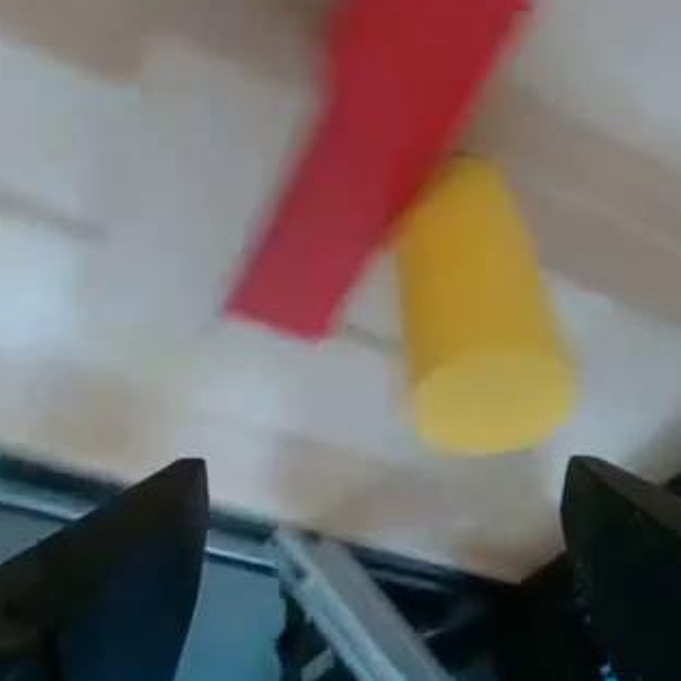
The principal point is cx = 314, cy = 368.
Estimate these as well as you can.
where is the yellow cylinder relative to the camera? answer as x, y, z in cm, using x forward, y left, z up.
(12.6, -3.0, 0.6)
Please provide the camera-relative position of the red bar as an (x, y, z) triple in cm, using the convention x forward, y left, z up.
(14.1, -1.2, 4.6)
